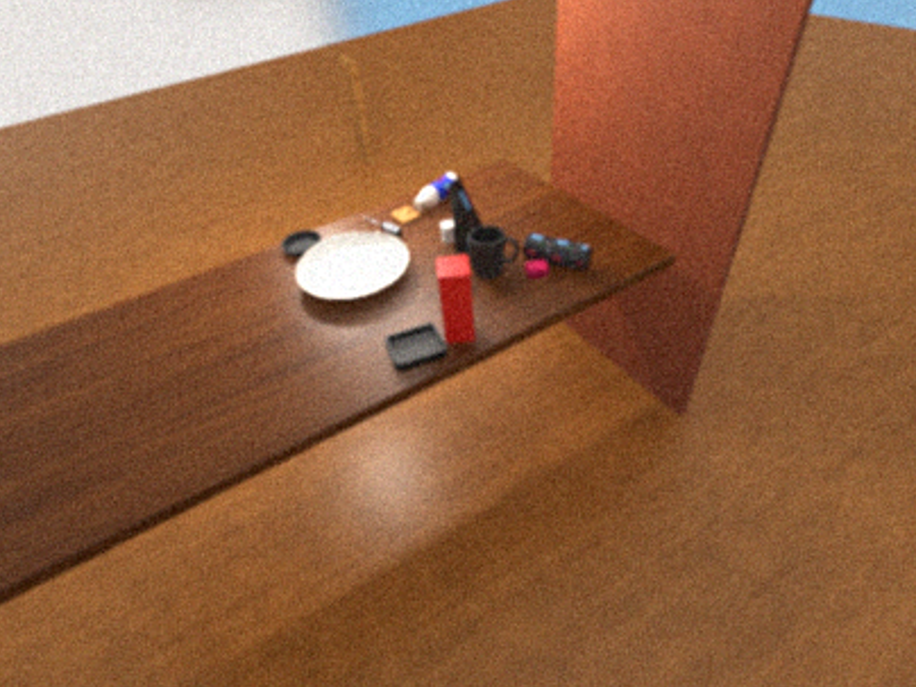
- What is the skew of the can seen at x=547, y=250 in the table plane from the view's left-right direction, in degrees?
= 29
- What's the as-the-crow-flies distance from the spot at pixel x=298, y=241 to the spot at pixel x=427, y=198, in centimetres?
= 33.1
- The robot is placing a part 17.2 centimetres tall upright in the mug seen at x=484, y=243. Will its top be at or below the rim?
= nope
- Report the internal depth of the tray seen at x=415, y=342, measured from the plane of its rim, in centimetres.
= 1.4
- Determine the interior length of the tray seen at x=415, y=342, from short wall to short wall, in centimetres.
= 8.7
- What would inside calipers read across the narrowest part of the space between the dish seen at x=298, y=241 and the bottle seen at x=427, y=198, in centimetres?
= 23.9
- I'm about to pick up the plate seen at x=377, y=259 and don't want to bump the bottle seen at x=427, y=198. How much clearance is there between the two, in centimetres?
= 14.9
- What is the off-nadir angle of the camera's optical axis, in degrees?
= 47
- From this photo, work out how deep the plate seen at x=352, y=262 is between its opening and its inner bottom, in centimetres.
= 2.4
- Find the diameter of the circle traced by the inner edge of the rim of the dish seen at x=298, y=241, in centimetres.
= 8.9
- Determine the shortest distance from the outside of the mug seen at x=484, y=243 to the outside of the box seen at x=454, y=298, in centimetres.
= 12.3
